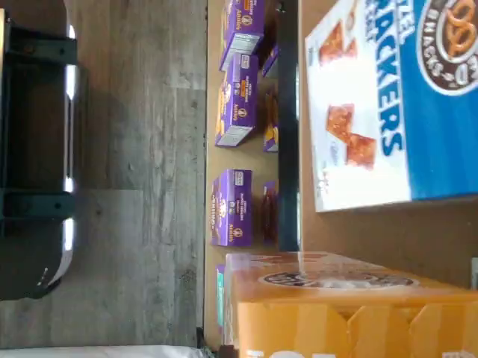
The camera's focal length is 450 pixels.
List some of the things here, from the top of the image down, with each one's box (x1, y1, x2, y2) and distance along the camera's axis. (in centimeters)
blue pretzel cracker box: [305, 0, 478, 212], 23.7 cm
purple cracker box: [220, 0, 265, 71], 84.0 cm
purple cracker box: [262, 45, 279, 78], 100.1 cm
purple cracker box: [215, 54, 258, 146], 81.9 cm
purple cracker box: [263, 87, 279, 152], 97.2 cm
purple cracker box: [211, 169, 252, 246], 79.3 cm

